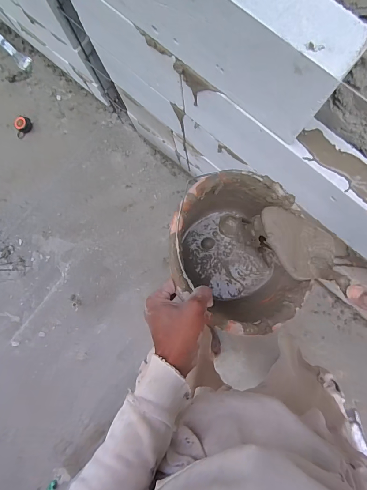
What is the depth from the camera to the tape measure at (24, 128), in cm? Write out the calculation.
Opposite edges: (21, 115), (21, 139)
Actual size parallel to the image plane ≈ 11.3 cm
Apparent size = 139 − 115 = 24 px
Focal length ≈ 300 px
Distance = focal length × actual size ÷ apparent size = 300 × 11.3 ÷ 24 = 141.2 cm
